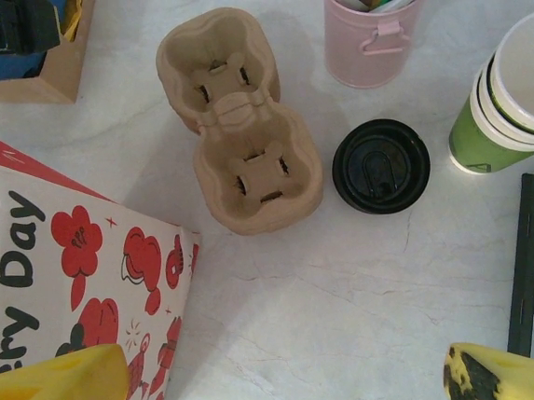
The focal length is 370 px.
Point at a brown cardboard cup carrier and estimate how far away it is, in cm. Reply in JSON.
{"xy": [239, 126], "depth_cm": 32.9}
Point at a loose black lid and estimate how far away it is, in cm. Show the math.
Pixel: (381, 167)
Edge pixels: (333, 166), (430, 166)
Span in the image = 430 − 333 = 97 px
Physical span ≈ 9.2 cm
Depth = focal length × physical span ÷ span in the image = 370 × 9.2 ÷ 97 = 35.1 cm
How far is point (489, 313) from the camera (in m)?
0.354
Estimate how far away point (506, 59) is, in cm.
25.0
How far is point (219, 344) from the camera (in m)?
0.383
